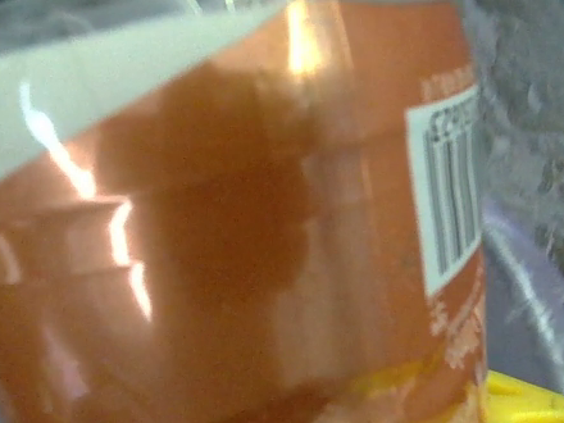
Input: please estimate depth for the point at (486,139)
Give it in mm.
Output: ~479 mm
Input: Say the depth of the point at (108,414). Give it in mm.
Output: ~52 mm
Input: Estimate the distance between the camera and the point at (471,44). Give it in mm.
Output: ~520 mm
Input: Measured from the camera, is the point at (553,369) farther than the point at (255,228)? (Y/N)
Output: Y
